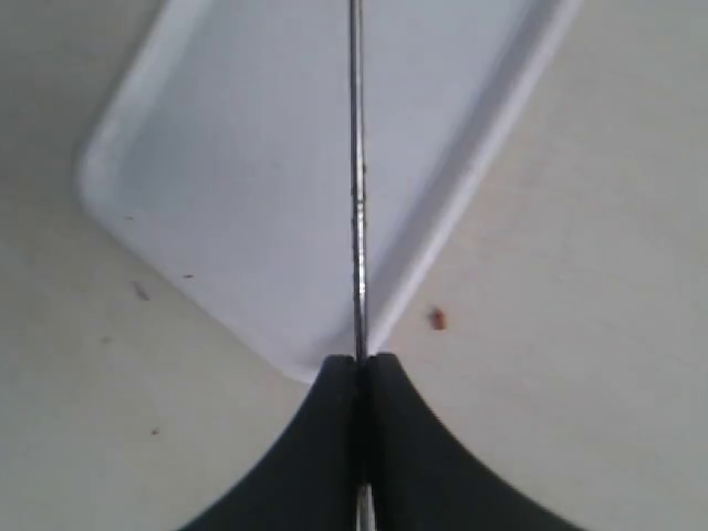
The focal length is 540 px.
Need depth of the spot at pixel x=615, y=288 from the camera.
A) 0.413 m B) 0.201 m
B)
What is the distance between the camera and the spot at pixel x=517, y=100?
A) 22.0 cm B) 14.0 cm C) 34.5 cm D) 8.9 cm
A)
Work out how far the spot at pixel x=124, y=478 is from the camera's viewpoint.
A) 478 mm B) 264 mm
B)
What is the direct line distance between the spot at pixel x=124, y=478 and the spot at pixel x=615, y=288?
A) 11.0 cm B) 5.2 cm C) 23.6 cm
C)
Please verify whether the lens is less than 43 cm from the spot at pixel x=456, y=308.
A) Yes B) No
A)
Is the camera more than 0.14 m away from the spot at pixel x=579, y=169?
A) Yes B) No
A)
